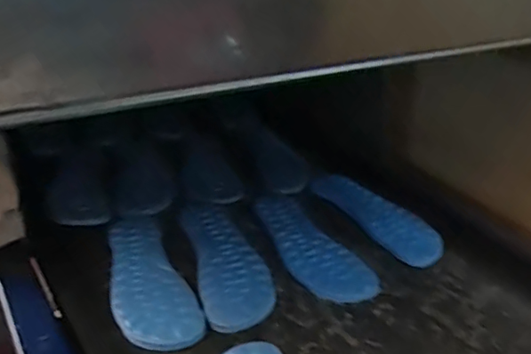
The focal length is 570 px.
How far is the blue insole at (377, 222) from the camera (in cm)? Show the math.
Edge pixels: (326, 175), (437, 261)
Real size ≈ 20.5 cm
Size in the image = sqrt((437 - 326)^2 + (261 - 175)^2) = 140 px
Distance from the camera = focal length * real size / size in the image = 570 * 20.5 / 140 = 83.5 cm
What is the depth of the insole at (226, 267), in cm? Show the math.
Edge pixels: (202, 202), (240, 331)
Real size ≈ 17.0 cm
Size in the image = sqrt((240 - 202)^2 + (331 - 202)^2) = 134 px
Distance from the camera = focal length * real size / size in the image = 570 * 17.0 / 134 = 72.3 cm
